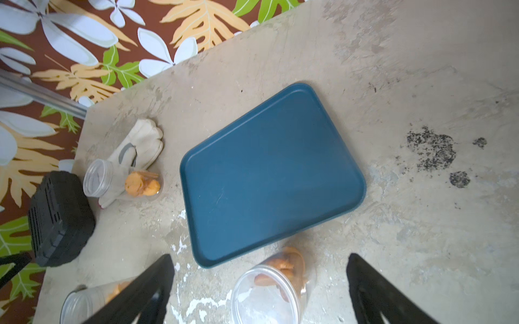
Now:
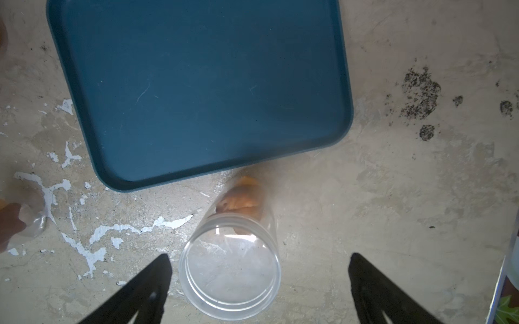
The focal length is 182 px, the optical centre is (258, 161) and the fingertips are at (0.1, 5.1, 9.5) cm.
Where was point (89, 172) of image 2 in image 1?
[190, 256]
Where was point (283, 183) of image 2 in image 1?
[323, 251]
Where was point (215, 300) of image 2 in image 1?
out of view
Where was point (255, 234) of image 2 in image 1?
[276, 282]
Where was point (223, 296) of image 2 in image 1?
out of view
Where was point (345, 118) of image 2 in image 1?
[361, 186]
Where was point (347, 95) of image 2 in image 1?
[354, 167]
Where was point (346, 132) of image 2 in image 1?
[364, 197]
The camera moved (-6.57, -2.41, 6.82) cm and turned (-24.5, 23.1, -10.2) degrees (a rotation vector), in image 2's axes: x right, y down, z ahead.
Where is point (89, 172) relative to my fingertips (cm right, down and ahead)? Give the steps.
In image 1: (190, 256)
Lens distortion: small, but non-square pixels can throw off triangulation
Depth by eye ≈ 22.8 cm
Right of the camera = (x - centre x) × depth / focal length = (89 - 258) × 22.8 / 182 = -21.2 cm
Down from the camera = (y - centre y) × depth / focal length = (172 - 161) × 22.8 / 182 = 1.4 cm
Offset = (right, down, depth) - fingertips = (-21.2, 1.4, 22.8) - (0.1, 5.1, 9.5) = (-21.3, -3.7, 13.3) cm
Between the fingers? no
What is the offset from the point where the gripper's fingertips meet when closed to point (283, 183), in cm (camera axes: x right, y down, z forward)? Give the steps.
In image 1: (323, 251)
Lens distortion: small
Corrected for the turn = (323, 251) rotated by (24.5, -23.1, 10.2) degrees = (236, 167)
Parallax in x = 236 - 283 = -47 px
Pixels from centre = 236 - 258 = -22 px
Depth = (focal length × move right - pixels from centre × move ahead) / parallax = (182 × (-6.57) - (-22) × 6.82) / (-47) = (-1195.74 - (-150.04)) / (-47) = -1045.7 / (-47) = 22.2 cm
Right of the camera = (x - centre x) × depth / focal length = (283 - 258) × 22.2 / 182 = 3.0 cm
Down from the camera = (y - centre y) × depth / focal length = (183 - 161) × 22.2 / 182 = 2.7 cm
Offset = (right, down, depth) - fingertips = (3.0, 2.7, 22.2) - (0.1, 5.1, 9.5) = (2.9, -2.4, 12.7) cm
Between the fingers? no
